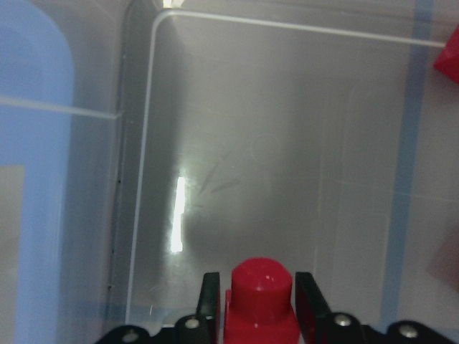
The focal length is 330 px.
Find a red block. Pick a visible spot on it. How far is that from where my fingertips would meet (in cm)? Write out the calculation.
Where the fingertips would meet: at (257, 292), depth ≈ 16.0 cm
Red block: at (259, 311), depth ≈ 12.6 cm
Forward = object depth − fingertip depth = 12.6 − 16.0 = -3.4 cm
Right of the fingertips ≈ -0.2 cm
Down from the fingertips ≈ -0.5 cm
Distance = √(forward² + right² + down²) = √((-3.4)² + (-0.2)² + (-0.5)²) = 3.4 cm
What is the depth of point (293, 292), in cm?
18.0
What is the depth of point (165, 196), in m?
0.184
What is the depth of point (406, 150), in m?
0.182
